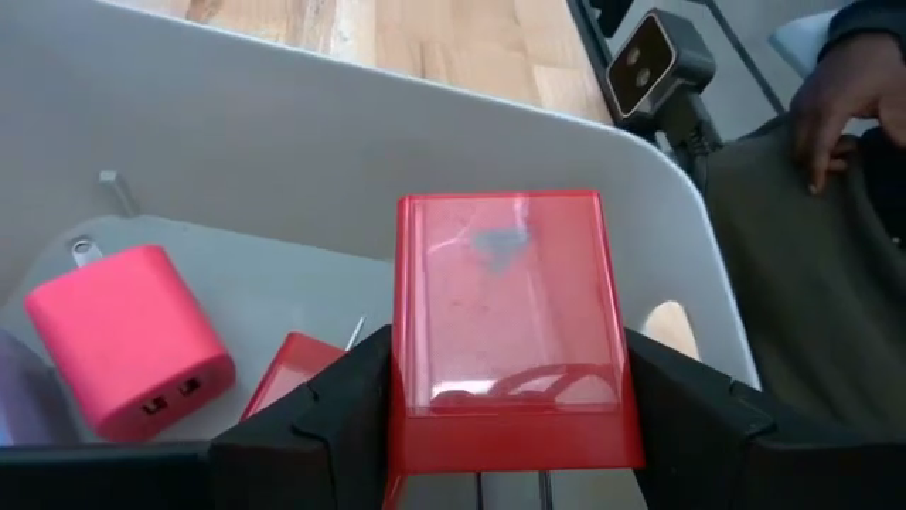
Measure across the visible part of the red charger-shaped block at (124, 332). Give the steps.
True size ≈ 4.8 cm
Opposite edges: (84, 266), (178, 421)
Apparent size = √((178 − 84)² + (421 − 266)²) = 181 px
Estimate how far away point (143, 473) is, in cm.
3.5
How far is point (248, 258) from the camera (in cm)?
16.9
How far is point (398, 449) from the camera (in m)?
0.078
